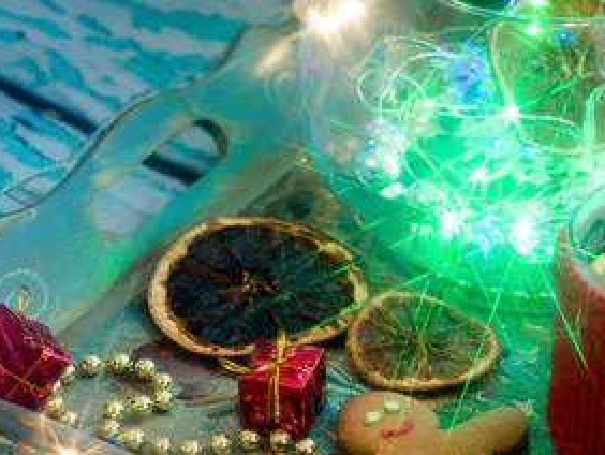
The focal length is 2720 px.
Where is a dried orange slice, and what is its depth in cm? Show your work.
Pixel: (254, 286)
Opposite edges: (149, 292), (363, 277)
Apparent size = sqrt((363 - 149)**2 + (292 - 277)**2) = 215 px
Physical size ~ 7.2 cm
Distance from the camera = focal length * physical size / apparent size = 2720 * 7.2 / 215 = 91.1 cm
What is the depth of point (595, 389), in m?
0.794
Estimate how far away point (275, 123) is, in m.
0.981
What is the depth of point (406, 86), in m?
0.915
